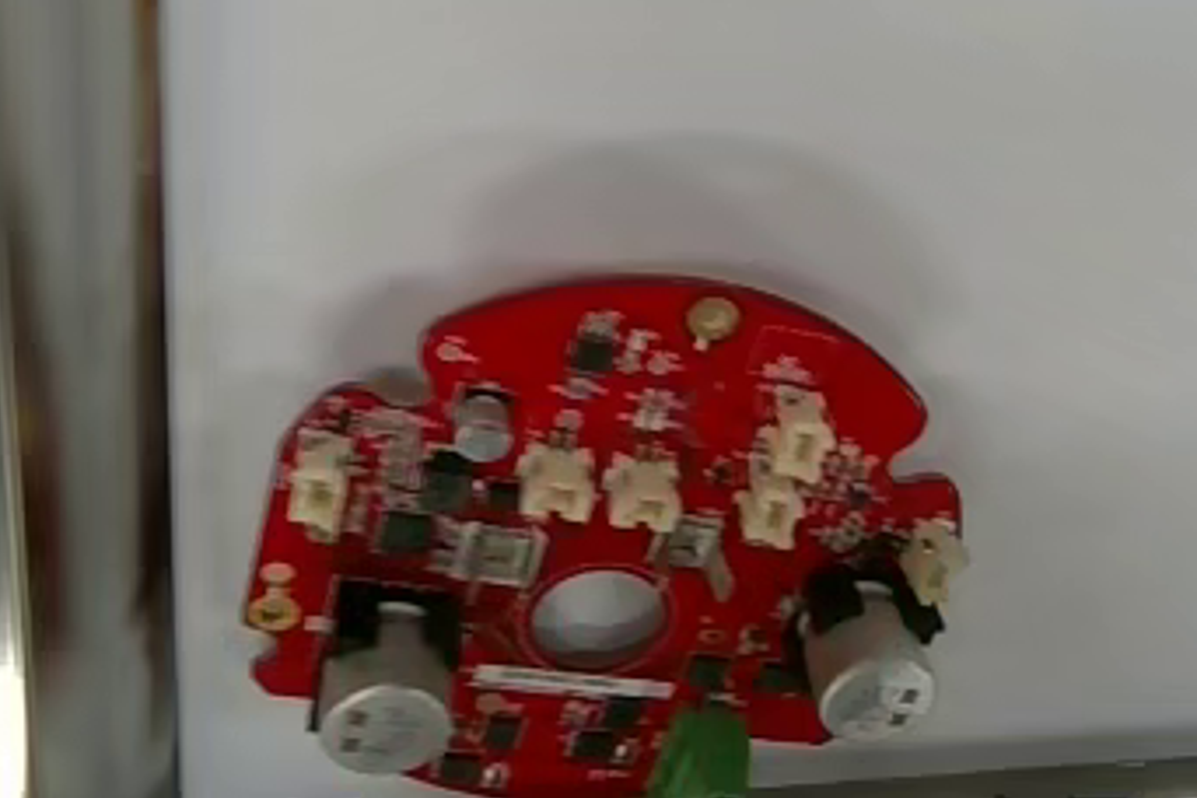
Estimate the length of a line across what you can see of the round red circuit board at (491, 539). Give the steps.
Physical size ≈ 8.5 cm
Endpoints: (260, 539), (918, 539)
Size in the image = 918 - 260 = 658 px
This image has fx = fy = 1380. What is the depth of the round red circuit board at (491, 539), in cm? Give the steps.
Depth = focal length · physical size / size in the image = 1380 · 8.5 / 658 = 17.8 cm
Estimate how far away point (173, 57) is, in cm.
15.6
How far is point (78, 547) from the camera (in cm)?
15.5
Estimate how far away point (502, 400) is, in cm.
16.3
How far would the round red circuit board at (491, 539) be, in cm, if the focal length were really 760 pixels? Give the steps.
Depth = focal length · physical size / size in the image = 760 · 8.5 / 658 = 9.8 cm
